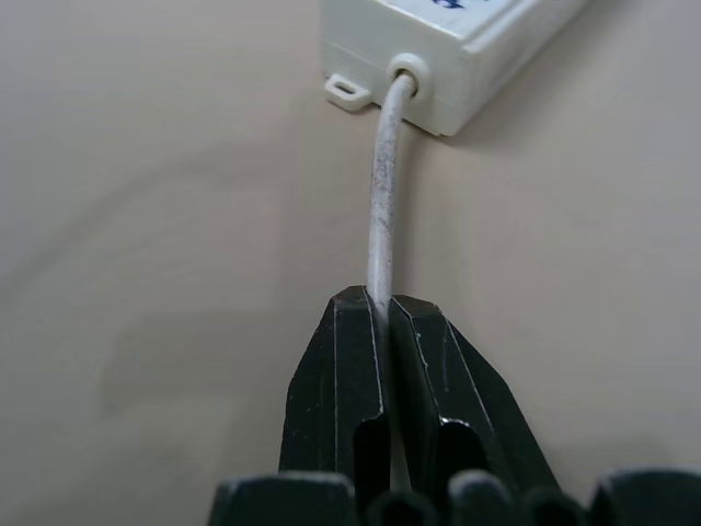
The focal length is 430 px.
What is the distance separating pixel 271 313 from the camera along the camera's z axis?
0.374 feet

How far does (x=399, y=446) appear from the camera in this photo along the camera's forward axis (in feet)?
0.234

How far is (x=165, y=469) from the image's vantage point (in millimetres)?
94

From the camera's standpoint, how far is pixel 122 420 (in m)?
0.098

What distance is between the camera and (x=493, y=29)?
0.124m

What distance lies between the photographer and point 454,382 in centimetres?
6.6

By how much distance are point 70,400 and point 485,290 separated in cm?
10.9

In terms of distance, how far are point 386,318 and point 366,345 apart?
0.056 ft

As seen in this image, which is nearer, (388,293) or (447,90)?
(388,293)

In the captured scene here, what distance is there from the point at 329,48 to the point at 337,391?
126mm

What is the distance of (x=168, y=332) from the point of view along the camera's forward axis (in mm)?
109

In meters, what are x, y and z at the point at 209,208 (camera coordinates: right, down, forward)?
(-0.041, -0.016, 0.130)

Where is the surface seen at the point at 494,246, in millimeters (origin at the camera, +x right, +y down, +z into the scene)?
(45, -5, 131)

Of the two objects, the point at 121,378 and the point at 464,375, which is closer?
the point at 464,375

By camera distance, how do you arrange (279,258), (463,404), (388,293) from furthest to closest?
(279,258)
(388,293)
(463,404)

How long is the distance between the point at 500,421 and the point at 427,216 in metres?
0.081

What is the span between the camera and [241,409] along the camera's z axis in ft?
0.329
